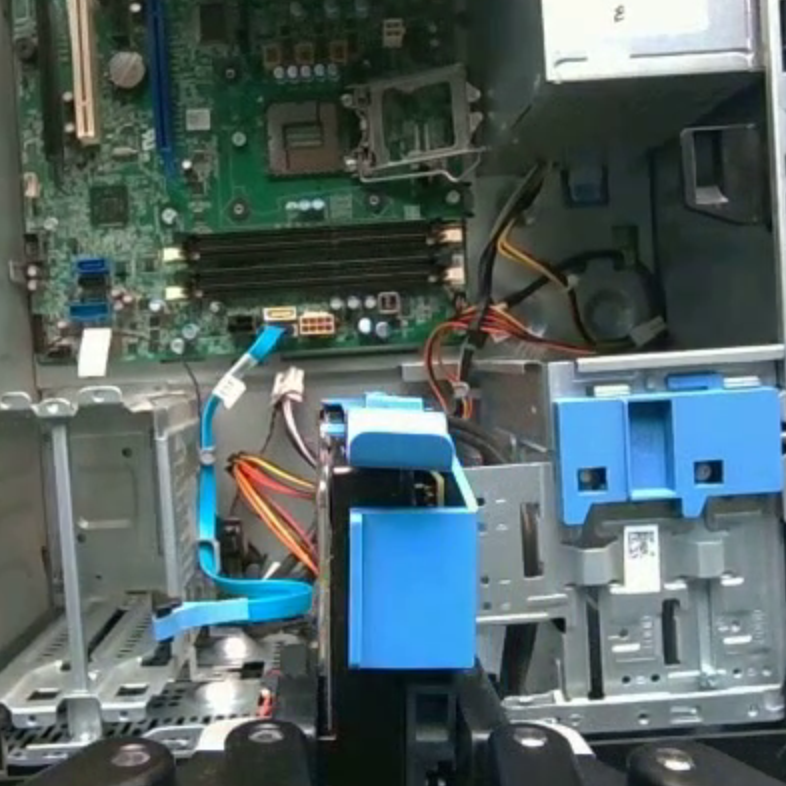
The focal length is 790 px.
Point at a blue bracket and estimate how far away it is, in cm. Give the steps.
Pixel: (681, 445)
Opposite edges: (559, 455), (779, 440)
Size in the image = sqrt((779 - 559)^2 + (455 - 440)^2) = 221 px
Real size: about 8.0 cm
Distance from the camera = focal length * real size / size in the image = 790 * 8.0 / 221 = 28.6 cm
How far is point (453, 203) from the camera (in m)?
0.435
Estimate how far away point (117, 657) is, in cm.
34.8
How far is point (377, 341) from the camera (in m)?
0.440
